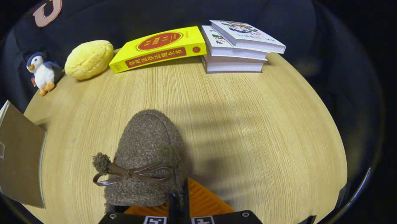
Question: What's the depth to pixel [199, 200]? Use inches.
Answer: ~3.6 inches

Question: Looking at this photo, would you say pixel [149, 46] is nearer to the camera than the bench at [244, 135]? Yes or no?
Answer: no

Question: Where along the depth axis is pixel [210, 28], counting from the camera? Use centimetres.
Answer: ~38.5 centimetres

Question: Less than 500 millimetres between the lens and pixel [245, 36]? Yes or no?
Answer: yes

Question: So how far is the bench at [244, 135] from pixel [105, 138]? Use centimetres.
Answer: ~24.6 centimetres

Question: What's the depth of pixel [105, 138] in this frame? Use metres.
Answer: ~0.212 metres

